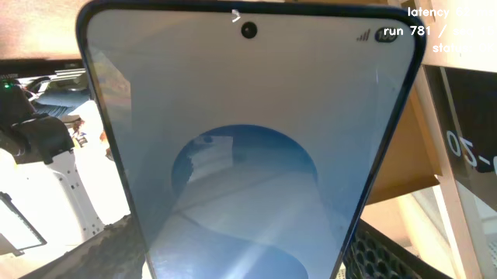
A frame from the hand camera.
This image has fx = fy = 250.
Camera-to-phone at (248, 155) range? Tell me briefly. Approximately 6.7 centimeters.
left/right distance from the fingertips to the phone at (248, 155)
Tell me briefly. 0.1 centimeters to the right.
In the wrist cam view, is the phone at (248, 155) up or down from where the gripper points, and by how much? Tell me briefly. Looks like 3.9 centimeters up.
